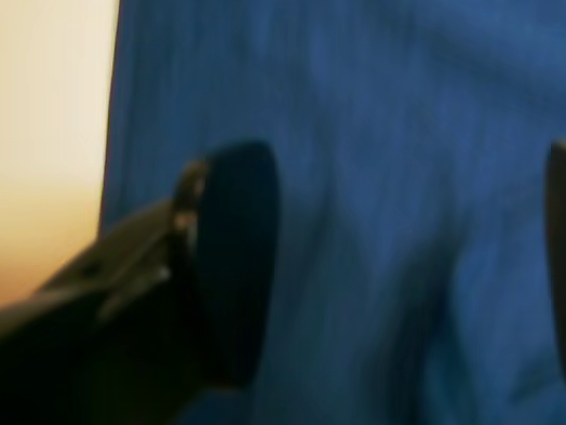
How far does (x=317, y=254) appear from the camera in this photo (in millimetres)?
227

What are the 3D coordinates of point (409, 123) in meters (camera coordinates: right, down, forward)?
(0.049, -0.035, 0.224)

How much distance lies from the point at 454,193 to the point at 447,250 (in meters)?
0.02

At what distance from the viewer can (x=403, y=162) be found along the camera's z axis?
223mm

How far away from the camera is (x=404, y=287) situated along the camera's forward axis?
8.58 inches

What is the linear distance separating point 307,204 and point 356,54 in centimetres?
6.2

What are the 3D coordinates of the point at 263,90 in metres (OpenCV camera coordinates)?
(-0.006, -0.048, 0.238)

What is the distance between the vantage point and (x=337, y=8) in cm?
23.4

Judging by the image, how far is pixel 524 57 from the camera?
21.6cm

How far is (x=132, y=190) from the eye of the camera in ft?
0.81

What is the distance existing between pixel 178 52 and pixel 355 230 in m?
0.10

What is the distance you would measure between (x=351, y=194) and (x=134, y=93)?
0.309 feet

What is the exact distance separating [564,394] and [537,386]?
0.41 inches

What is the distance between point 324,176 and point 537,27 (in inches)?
4.04

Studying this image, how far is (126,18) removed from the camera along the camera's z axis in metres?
0.25

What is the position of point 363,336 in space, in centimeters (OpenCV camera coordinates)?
(3.0, 4.7, 21.9)

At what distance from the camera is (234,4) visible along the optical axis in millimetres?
243

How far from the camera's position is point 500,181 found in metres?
0.21
